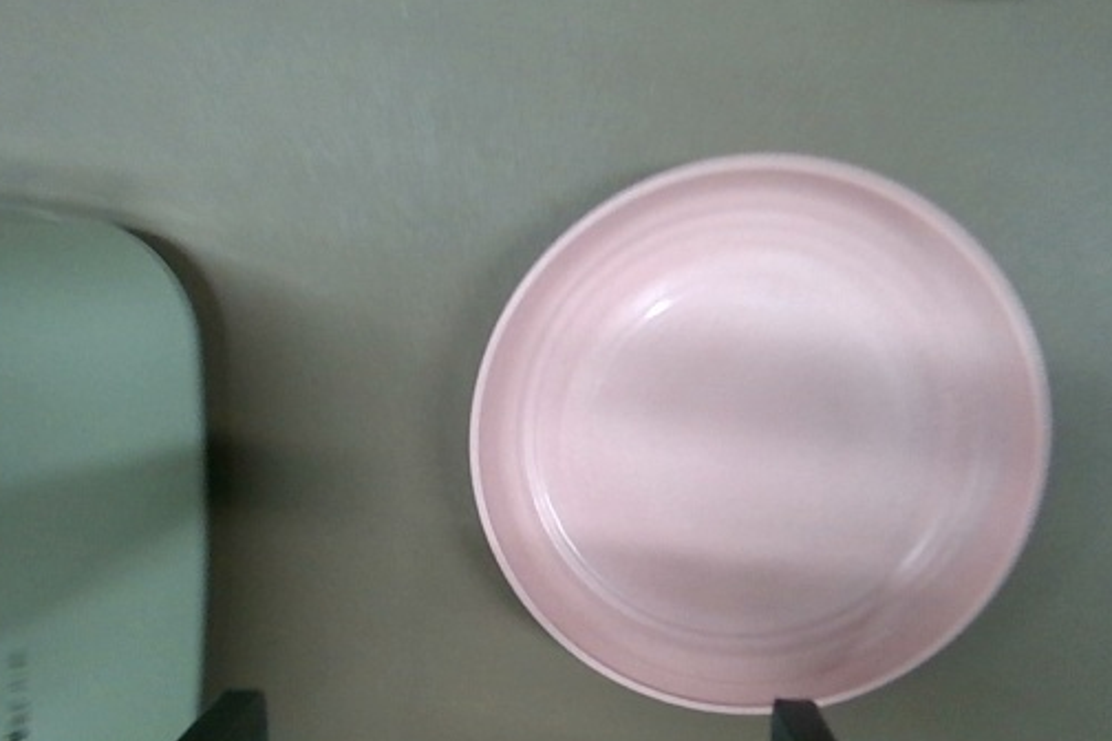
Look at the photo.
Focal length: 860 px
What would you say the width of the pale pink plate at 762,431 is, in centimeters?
About 20.3 centimeters
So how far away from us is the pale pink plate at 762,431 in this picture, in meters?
About 0.318 meters
